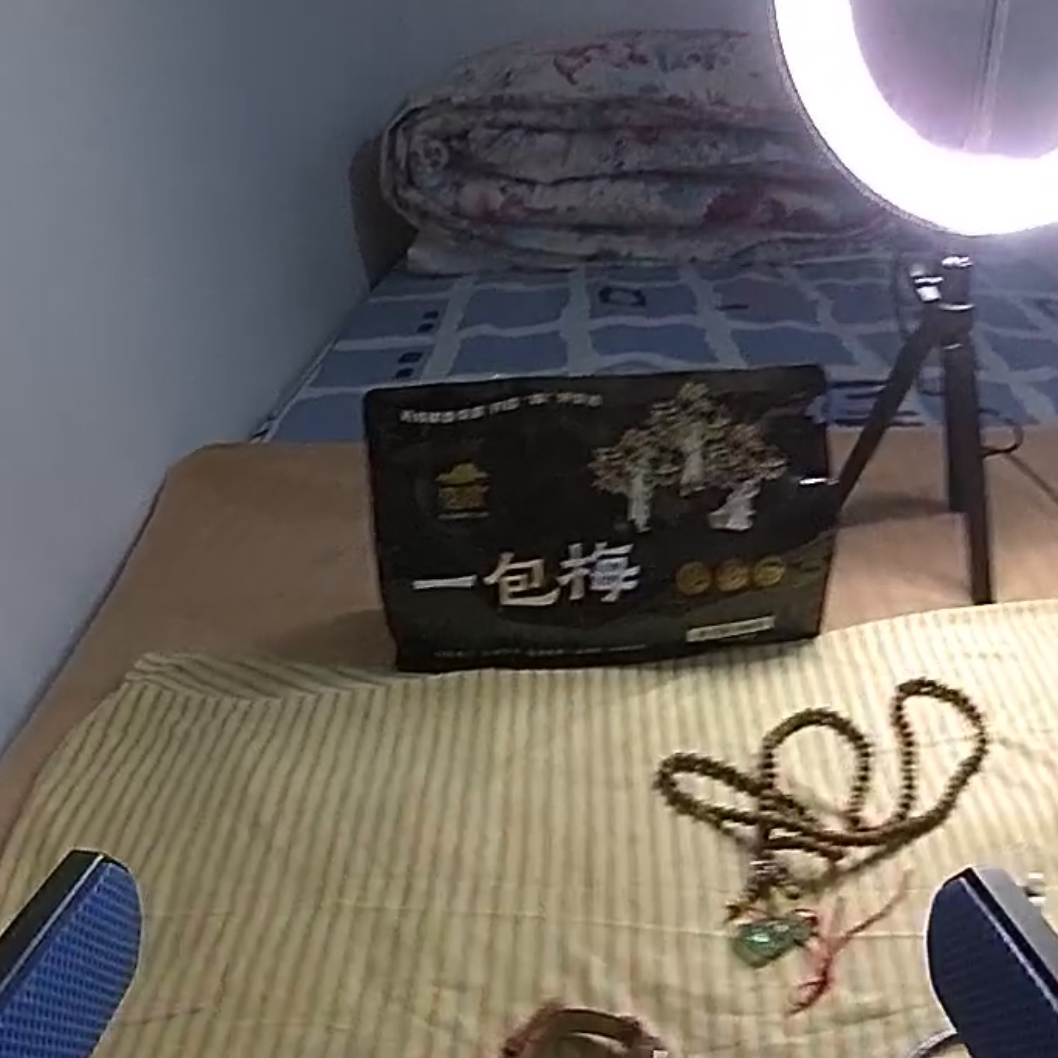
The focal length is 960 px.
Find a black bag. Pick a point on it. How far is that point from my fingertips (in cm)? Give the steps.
Where the fingertips would meet: pixel (521, 843), depth ≈ 13.1 cm
Black bag: pixel (603, 529), depth ≈ 48.3 cm
Ahead = object depth - fingertip depth = 48.3 - 13.1 = 35.2 cm
Right of the fingertips ≈ 4.1 cm
Down from the fingertips ≈ -6.8 cm
Distance = √(ahead² + right² + down²) = √(35.2² + 4.1² + (-6.8)²) = 36.1 cm
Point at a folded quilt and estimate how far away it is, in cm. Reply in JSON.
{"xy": [595, 155], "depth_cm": 119.1}
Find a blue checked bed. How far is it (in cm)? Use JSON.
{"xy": [677, 313], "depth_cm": 105.5}
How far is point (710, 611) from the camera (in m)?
0.49
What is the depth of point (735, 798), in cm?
41.8
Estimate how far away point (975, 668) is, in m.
0.47
